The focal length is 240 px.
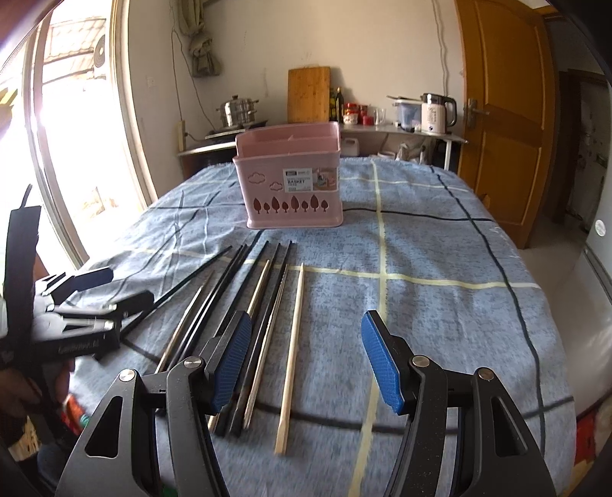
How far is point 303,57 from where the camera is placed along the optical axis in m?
1.23

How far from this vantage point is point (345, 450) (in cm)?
11.3

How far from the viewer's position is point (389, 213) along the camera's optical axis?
0.35 m

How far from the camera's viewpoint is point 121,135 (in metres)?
1.01

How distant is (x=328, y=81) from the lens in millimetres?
1265

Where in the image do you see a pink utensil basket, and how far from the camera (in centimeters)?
(292, 184), 30.7 centimeters

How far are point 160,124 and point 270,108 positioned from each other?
2.687 feet

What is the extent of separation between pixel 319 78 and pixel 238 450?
5.849 feet

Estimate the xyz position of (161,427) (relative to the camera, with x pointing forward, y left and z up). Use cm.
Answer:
(12.3, 11.3, -13.5)

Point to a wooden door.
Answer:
[504, 114]

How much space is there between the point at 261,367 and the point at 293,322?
0.05 meters

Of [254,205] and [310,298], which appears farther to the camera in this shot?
[254,205]

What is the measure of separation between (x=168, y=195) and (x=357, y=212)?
488mm

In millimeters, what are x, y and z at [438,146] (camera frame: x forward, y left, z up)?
(1294, -914, 751)

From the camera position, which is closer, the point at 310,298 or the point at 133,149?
the point at 310,298

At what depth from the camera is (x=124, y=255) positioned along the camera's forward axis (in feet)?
1.08

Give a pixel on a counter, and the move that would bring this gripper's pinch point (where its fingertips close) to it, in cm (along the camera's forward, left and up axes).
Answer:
[401, 132], offset (92.9, -51.9, 70.5)

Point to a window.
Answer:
(68, 133)

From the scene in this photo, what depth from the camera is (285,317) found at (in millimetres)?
213

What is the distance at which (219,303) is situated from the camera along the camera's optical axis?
9.19 inches

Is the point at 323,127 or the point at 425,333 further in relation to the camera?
the point at 323,127
